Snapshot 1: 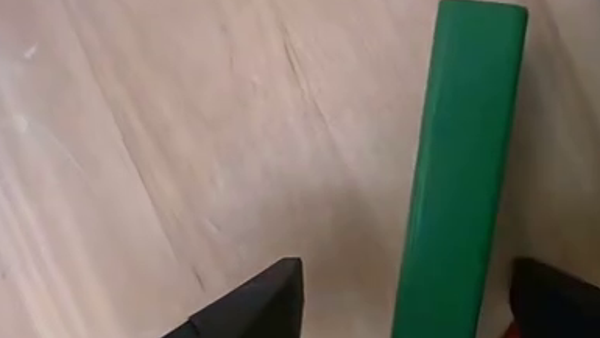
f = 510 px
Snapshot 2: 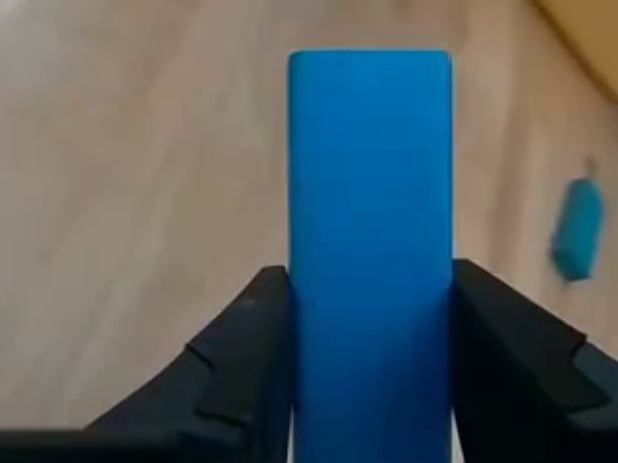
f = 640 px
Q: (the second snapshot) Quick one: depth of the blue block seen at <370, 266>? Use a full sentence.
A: In camera coordinates, the blue block seen at <370, 266> has a depth of 9.2 cm.
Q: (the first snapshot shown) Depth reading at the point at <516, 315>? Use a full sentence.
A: The point at <516, 315> is at a depth of 9.8 cm.
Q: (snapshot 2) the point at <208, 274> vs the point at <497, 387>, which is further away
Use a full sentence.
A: Given the point at <208, 274> and the point at <497, 387>, the farther one from the lens is the point at <208, 274>.
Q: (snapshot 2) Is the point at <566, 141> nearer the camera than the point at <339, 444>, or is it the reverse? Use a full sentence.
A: Looking at the point at <566, 141> and the point at <339, 444>, the camera sits closer to the point at <339, 444>.
